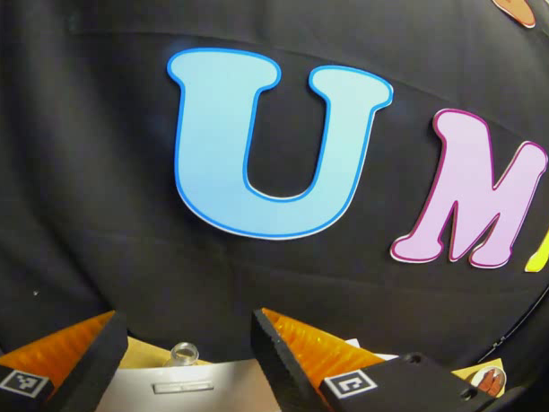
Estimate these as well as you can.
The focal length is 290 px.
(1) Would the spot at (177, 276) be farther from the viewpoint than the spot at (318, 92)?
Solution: Yes.
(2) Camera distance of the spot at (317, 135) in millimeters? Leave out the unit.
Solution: 408
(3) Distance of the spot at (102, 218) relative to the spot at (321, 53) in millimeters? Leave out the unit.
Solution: 464
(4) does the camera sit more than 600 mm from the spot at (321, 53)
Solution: No.
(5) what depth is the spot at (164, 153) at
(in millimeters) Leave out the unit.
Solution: 401
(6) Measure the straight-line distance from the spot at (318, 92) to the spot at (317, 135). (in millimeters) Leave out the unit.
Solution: 73
